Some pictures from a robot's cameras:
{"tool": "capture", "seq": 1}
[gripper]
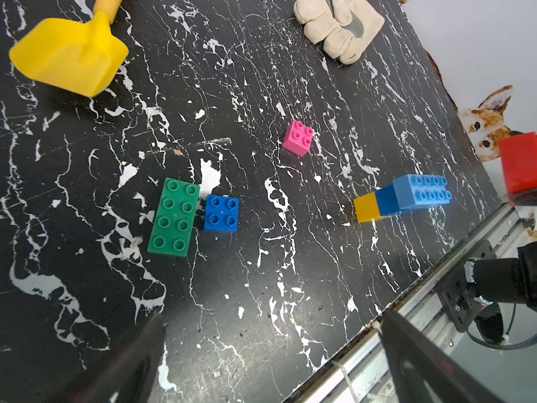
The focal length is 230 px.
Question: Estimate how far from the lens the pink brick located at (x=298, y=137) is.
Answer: Roughly 28.0 cm

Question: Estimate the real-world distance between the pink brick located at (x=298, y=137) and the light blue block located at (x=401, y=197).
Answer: Roughly 13.4 cm

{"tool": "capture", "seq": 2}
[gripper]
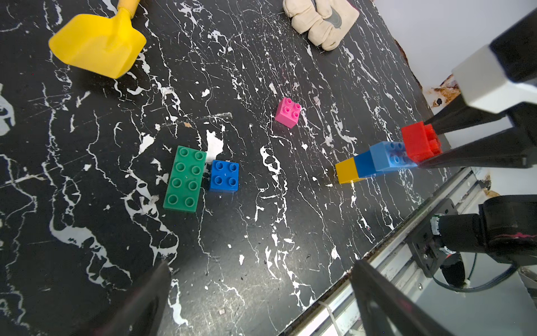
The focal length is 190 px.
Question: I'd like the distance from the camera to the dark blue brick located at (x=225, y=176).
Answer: Roughly 21.5 cm

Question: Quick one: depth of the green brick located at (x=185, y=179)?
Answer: Roughly 19.6 cm

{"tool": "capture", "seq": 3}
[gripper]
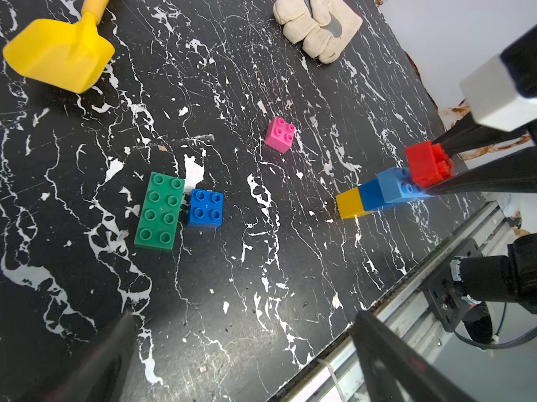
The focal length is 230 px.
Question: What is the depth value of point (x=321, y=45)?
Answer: Roughly 39.7 cm

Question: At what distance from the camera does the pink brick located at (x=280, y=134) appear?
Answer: Roughly 28.3 cm

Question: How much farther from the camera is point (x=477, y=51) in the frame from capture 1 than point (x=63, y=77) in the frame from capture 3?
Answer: 33.8 cm

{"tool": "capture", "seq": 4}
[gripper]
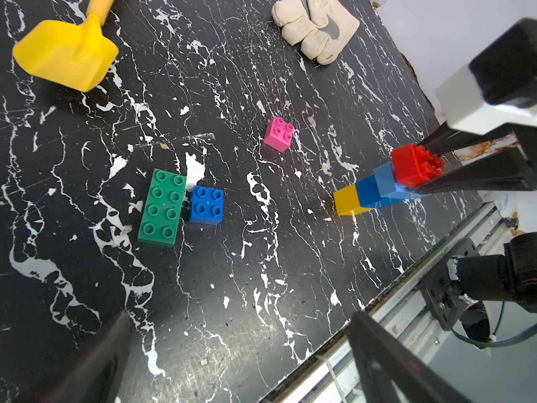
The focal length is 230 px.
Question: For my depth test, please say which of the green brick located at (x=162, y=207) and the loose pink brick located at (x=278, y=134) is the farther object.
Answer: The loose pink brick

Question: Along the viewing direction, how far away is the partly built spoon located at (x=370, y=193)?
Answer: Roughly 27.9 cm

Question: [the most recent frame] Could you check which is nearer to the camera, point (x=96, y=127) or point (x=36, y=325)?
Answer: Point (x=36, y=325)

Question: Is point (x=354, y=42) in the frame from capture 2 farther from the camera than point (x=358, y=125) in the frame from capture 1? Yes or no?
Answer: Yes

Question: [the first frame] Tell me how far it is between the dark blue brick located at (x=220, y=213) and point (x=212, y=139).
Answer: Roughly 8.8 cm

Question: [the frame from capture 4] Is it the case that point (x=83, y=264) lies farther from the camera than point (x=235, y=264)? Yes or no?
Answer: No

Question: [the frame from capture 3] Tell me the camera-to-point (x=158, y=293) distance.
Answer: Roughly 19.0 cm

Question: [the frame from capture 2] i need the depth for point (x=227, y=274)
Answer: Roughly 20.6 cm

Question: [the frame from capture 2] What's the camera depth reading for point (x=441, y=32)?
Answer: Roughly 52.2 cm

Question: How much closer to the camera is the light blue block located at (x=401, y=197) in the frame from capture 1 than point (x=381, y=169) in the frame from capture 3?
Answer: 17.2 cm

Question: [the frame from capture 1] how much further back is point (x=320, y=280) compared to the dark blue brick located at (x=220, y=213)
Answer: Roughly 4.7 cm

